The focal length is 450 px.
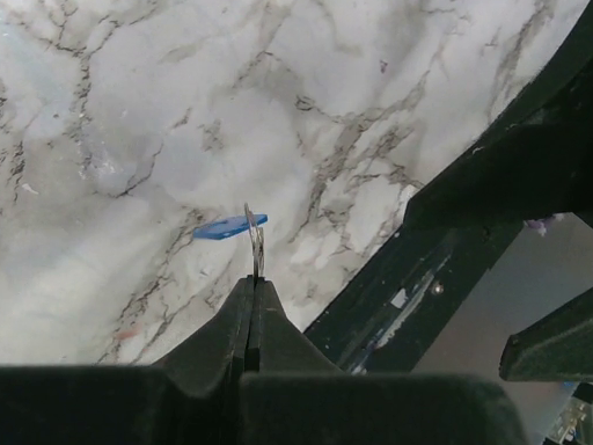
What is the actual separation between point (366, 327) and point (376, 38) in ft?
0.656

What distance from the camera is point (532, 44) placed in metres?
0.406

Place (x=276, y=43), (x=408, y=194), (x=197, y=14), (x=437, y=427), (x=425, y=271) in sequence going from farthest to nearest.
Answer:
(x=425, y=271) > (x=408, y=194) > (x=276, y=43) > (x=197, y=14) > (x=437, y=427)

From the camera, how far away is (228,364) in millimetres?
80

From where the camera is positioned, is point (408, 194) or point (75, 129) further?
point (408, 194)

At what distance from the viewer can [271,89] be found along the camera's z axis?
0.244m

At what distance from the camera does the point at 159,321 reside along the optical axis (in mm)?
229

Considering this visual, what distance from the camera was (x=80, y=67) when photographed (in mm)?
183

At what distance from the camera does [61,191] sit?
188 mm

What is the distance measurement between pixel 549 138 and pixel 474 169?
0.029m

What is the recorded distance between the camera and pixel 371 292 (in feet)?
1.104

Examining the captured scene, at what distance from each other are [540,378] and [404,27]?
0.800 ft

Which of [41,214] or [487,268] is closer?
[41,214]

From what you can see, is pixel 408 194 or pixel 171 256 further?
pixel 408 194

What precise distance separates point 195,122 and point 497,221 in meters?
0.143

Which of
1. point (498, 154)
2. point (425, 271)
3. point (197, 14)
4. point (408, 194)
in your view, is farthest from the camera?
point (425, 271)

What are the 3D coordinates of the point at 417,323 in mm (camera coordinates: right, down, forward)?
(100, 84, 380)

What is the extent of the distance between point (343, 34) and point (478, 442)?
0.269 m

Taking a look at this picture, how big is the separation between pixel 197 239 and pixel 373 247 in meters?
0.140

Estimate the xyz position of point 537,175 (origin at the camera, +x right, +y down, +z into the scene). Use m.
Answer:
(0.092, -0.018, 0.178)

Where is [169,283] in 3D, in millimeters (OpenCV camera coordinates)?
(-65, 31, 229)

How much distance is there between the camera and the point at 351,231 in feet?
1.010

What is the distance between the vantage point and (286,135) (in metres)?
0.257
